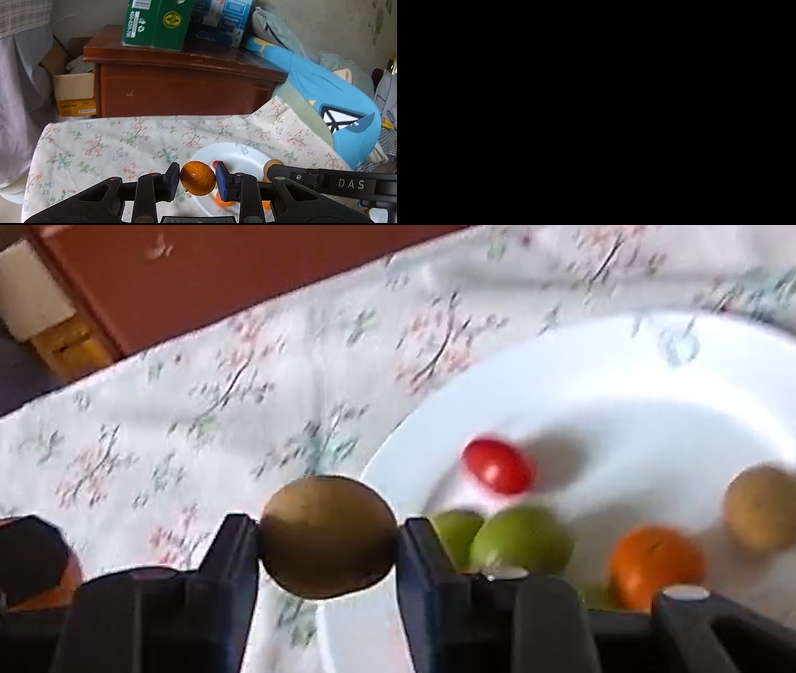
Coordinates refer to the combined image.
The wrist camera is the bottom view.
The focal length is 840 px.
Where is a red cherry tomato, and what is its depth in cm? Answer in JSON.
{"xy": [496, 464], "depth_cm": 29.3}
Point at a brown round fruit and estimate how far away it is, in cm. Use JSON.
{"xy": [765, 509], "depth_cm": 22.3}
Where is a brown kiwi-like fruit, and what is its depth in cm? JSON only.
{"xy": [331, 536], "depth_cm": 13.9}
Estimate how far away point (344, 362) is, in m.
0.404
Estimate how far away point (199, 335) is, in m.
0.470
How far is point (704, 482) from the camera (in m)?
0.265
